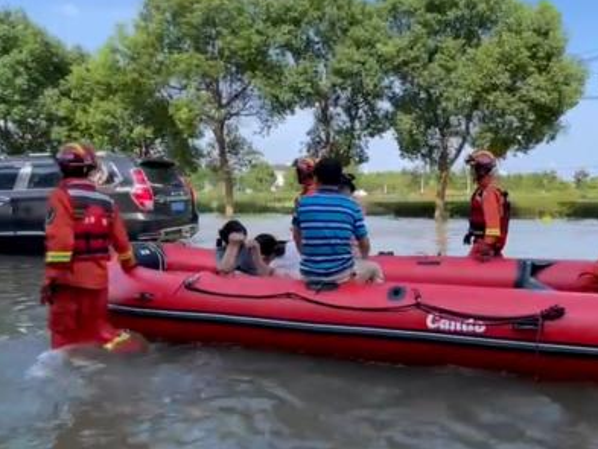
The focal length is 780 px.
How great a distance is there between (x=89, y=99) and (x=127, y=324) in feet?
74.6

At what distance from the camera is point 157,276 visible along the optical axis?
20.1ft

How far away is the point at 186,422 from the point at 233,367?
110 cm

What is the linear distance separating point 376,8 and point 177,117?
7095 millimetres

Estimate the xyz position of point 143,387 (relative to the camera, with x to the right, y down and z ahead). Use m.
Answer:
(-0.95, 1.00, 4.95)

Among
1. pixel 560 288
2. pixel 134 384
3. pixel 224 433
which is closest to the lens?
pixel 224 433

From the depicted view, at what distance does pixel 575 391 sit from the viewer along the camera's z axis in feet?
15.1

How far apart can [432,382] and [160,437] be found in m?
1.77

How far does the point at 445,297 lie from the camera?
16.6 feet

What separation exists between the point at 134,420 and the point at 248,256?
2.27 m

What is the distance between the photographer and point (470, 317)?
4.85m

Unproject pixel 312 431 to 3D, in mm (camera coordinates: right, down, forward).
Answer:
(75, 1077, 4092)

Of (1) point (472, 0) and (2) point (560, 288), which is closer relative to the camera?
(2) point (560, 288)

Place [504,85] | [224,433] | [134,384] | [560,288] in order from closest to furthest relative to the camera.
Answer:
1. [224,433]
2. [134,384]
3. [560,288]
4. [504,85]

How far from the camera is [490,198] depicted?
6440 millimetres

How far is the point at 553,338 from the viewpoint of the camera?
4600 millimetres

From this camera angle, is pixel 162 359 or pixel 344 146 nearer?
pixel 162 359

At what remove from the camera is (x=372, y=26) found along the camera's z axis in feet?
77.2

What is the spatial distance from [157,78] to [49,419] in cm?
2191

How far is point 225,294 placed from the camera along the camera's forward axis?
18.9ft

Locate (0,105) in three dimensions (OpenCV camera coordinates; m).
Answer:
(-9.97, -4.00, 27.27)

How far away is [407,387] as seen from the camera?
4840mm

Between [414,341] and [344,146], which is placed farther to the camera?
[344,146]
